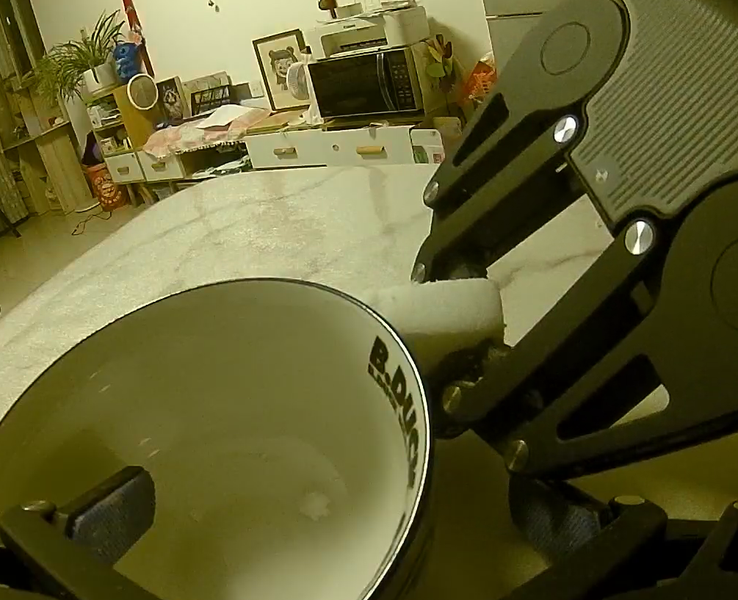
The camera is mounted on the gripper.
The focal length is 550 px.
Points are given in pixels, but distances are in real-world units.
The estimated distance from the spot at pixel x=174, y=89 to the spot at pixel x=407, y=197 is 302.1 centimetres.
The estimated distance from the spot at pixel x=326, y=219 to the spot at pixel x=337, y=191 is 5.4 centimetres.
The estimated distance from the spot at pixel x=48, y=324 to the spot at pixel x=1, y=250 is 418.5 centimetres.
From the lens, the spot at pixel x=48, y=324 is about 31.9 centimetres away.
